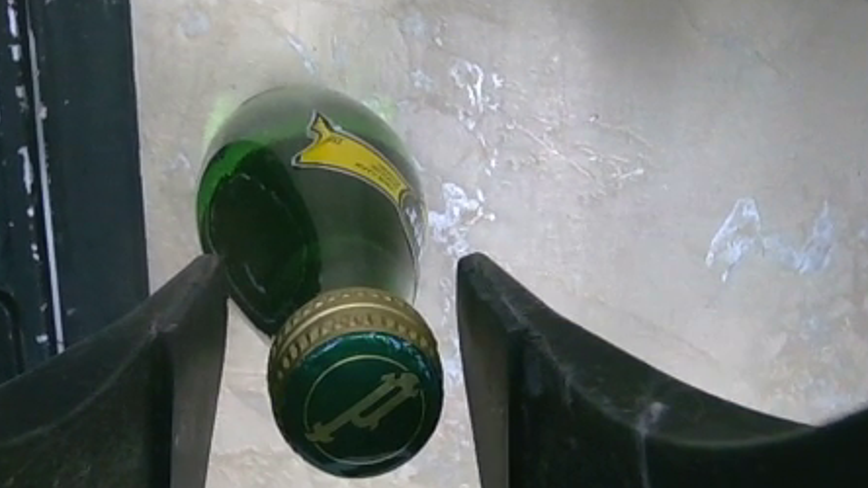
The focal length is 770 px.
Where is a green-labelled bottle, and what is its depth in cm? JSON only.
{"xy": [309, 209], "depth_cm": 16.5}
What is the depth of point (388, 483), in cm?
33.3
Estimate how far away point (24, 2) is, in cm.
27.7
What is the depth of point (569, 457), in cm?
7.4
